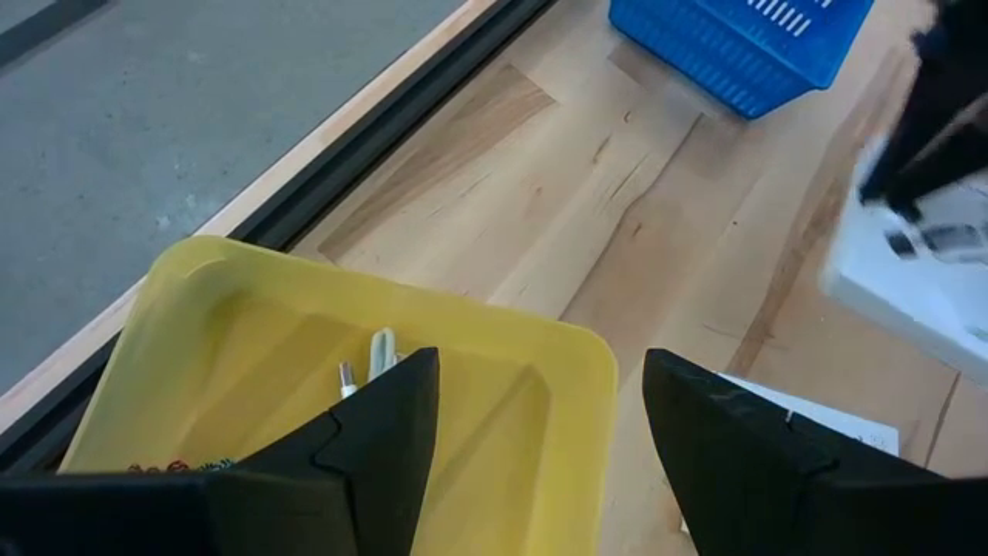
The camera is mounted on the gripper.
(1) sideways + vertical offset from gripper axis to the bin near (309, 371)
In metres, please. Answer in a sentence.
Solution: For the TCP to aim directly at the bin near (309, 371), the required in-plane correction is 0.104 meters to the left and 0.070 meters down.
(2) What's the remaining forward stroke to the bin near (309, 371)? In metres, please. Answer in a sentence.
Solution: In the pointing direction, the distance still to close between the jaws and the bin near (309, 371) is 0.120 meters.
